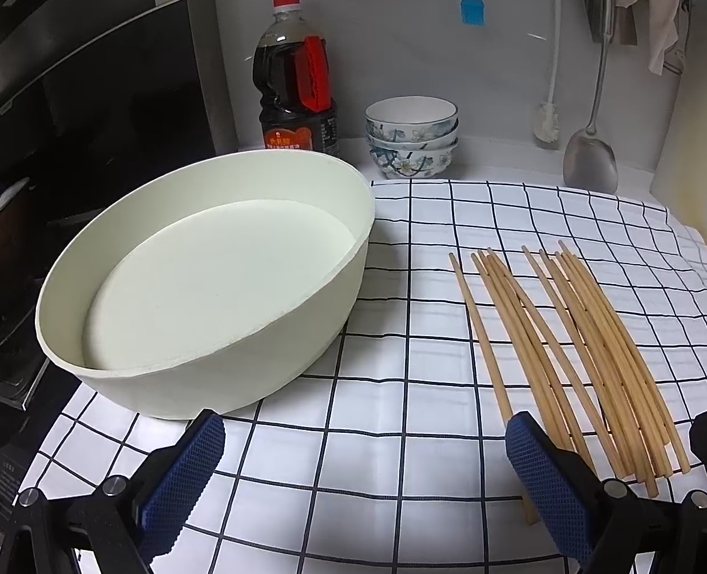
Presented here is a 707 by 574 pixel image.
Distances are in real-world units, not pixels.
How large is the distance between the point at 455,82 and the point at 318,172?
0.272 meters

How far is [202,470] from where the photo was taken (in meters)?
0.085

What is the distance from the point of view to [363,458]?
7.13 inches

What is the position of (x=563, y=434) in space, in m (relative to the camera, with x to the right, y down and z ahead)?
(0.131, 0.090, 0.176)

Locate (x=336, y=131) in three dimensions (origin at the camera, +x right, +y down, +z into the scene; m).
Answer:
(-0.023, -0.199, 0.418)

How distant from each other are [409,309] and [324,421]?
0.111m

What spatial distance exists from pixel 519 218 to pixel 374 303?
209 mm

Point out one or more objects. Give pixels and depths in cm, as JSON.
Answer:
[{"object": "soy sauce bottle", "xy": [297, 82], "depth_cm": 35.2}, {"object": "large empty cream basin", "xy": [206, 287], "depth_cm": 27.2}]

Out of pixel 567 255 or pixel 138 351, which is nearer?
pixel 138 351

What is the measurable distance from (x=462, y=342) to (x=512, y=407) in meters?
0.062

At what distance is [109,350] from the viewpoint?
226mm

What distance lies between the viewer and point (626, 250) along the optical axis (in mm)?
318

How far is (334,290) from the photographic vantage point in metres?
0.187

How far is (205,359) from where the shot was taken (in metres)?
0.148

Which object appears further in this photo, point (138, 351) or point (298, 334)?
point (138, 351)

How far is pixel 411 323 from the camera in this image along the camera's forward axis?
258 mm

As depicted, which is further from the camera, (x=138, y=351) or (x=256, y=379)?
(x=138, y=351)

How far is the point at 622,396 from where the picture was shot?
0.610 feet
